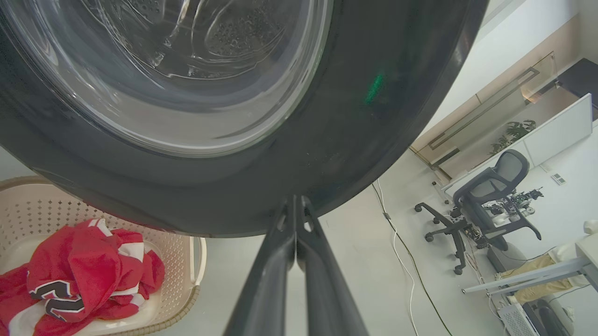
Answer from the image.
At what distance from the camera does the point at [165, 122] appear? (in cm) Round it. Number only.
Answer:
19
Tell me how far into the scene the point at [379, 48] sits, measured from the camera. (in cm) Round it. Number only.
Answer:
14
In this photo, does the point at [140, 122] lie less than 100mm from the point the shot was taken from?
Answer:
No
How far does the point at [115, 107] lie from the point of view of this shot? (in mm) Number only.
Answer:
180
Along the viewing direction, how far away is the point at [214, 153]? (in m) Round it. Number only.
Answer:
0.20
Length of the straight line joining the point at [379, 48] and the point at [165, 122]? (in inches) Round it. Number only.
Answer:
7
